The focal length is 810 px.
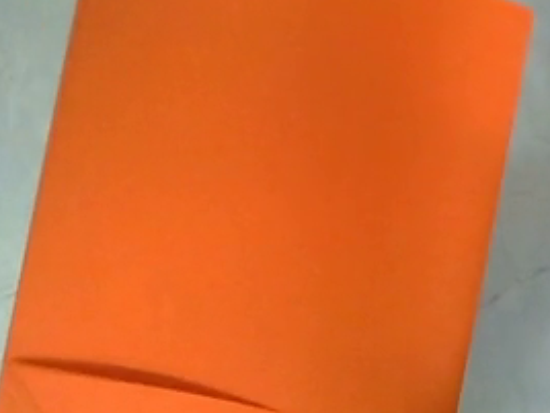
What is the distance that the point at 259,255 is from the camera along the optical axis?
169 millimetres

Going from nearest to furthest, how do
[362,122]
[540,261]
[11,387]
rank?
[11,387] → [362,122] → [540,261]

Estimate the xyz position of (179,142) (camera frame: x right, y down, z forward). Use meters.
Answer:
(-0.018, -0.013, 0.160)

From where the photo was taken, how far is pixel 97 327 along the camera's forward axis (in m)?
0.157

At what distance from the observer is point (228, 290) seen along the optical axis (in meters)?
0.168

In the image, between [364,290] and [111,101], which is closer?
[111,101]

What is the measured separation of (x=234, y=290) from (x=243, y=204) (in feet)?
0.058

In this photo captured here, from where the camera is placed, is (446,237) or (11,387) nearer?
(11,387)

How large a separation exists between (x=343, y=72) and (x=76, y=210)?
6.1 centimetres

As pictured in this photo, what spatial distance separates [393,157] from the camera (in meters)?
0.171

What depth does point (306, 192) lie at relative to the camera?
0.557 ft

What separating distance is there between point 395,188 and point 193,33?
53mm

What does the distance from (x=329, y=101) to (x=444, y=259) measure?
1.68 inches

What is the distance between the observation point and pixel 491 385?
0.238 m

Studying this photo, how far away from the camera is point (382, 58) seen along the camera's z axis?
0.169 metres

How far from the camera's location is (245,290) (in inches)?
6.65

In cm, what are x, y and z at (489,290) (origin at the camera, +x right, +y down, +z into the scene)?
(6.3, 2.5, 23.1)

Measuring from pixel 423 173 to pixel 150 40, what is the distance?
63 millimetres

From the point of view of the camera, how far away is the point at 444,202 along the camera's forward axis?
17.3 centimetres

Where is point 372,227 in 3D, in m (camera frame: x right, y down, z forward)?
(0.021, 0.004, 0.172)

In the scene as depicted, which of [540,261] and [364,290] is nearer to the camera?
[364,290]

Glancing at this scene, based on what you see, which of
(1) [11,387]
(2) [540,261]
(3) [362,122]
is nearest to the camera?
(1) [11,387]

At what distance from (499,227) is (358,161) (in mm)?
78
